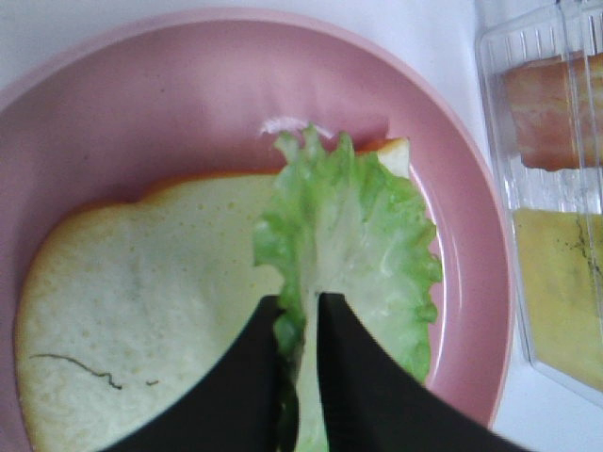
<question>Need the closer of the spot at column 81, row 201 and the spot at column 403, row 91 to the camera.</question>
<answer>the spot at column 81, row 201</answer>
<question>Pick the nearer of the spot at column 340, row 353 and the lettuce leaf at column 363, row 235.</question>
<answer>the spot at column 340, row 353</answer>
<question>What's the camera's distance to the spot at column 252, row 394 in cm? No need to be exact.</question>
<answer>7 cm</answer>
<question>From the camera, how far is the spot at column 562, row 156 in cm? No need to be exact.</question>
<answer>19 cm</answer>
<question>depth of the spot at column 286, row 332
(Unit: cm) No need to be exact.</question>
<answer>10 cm</answer>
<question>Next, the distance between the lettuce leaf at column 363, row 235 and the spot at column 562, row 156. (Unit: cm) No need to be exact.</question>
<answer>10 cm</answer>
